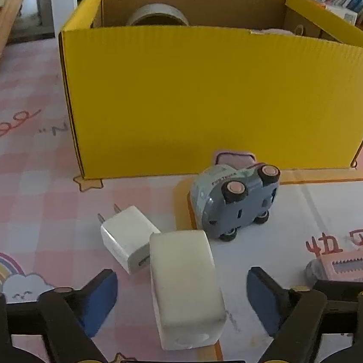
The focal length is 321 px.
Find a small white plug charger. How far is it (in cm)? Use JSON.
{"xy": [128, 238], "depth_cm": 17.8}
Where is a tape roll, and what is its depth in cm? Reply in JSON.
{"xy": [156, 15], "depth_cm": 30.5}
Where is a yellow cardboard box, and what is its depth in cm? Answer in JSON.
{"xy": [217, 103], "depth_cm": 20.3}
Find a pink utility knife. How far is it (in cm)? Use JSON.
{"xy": [355, 266], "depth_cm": 18.4}
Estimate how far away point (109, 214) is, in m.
0.219
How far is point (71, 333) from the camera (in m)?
0.072
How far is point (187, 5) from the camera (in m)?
0.330
